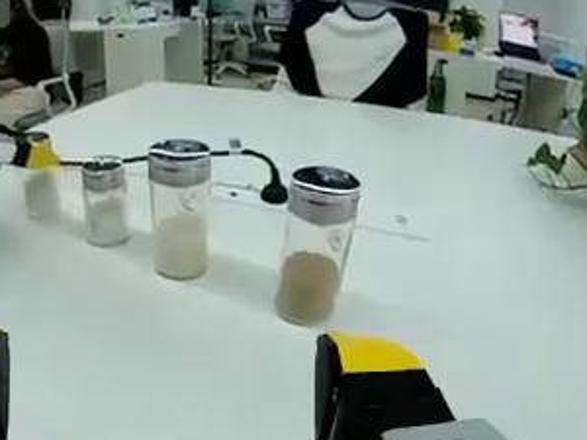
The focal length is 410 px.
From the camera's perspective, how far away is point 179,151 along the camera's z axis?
34.1cm

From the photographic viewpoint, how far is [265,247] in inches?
17.61

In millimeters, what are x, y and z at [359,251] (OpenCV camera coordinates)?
(74, 35, 456)

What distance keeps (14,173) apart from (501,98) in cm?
444.7

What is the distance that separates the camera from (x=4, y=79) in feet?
5.552

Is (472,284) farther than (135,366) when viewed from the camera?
Yes

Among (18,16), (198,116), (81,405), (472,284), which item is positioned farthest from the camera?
(18,16)

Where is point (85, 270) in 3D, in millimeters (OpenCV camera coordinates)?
(-200, 56, 368)

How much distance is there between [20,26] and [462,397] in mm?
2508

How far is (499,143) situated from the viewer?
84.7 centimetres

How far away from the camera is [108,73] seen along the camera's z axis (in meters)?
3.181

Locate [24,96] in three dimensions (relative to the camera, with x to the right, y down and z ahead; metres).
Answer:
(-1.367, -0.622, 1.723)

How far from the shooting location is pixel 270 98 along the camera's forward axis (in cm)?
102.6

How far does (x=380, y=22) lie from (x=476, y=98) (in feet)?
11.550

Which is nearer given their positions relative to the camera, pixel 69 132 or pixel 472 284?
pixel 472 284

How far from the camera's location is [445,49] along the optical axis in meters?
2.549

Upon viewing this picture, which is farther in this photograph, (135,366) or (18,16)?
(18,16)

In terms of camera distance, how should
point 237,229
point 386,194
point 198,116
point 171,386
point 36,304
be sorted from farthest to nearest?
point 198,116 > point 386,194 > point 237,229 > point 36,304 > point 171,386

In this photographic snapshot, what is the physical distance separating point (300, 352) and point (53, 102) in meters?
2.239

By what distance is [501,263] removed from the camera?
0.451 meters

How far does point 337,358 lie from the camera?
0.096 m

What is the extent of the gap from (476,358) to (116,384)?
0.291m

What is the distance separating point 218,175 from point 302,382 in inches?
14.66
